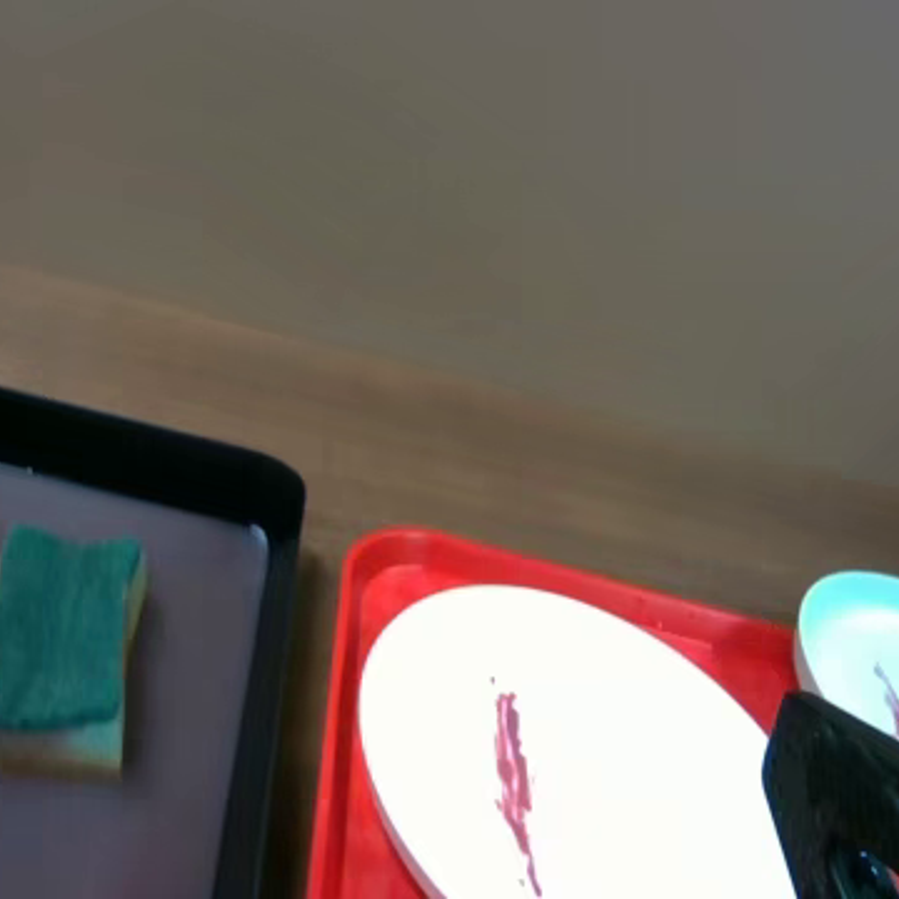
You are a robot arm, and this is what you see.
Comparing the red tray @ 340,725 with the white plate @ 613,747, the object closer to the gripper's fingertips is the red tray.
With respect to the red tray @ 340,725, the sponge @ 53,653 is positioned to the left in the frame.
